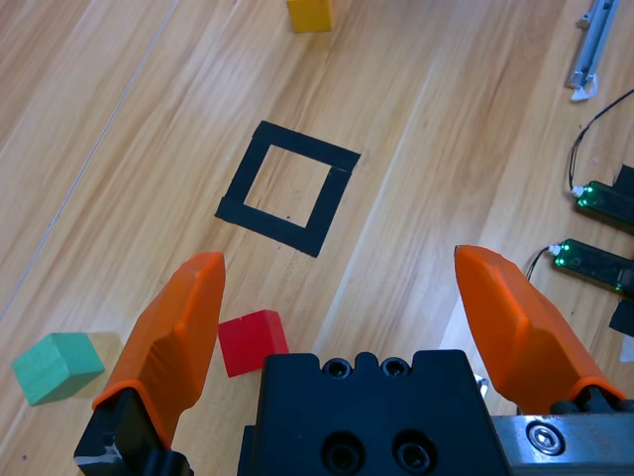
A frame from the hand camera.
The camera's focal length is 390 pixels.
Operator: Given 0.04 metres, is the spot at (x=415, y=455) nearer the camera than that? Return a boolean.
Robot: false
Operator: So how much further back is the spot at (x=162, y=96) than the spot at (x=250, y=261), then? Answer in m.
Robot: around 0.053 metres
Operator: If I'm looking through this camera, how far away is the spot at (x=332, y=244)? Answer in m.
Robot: around 0.335 metres
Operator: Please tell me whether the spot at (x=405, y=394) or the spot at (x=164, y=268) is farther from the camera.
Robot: the spot at (x=164, y=268)
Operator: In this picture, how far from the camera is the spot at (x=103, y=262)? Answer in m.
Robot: around 0.363 metres
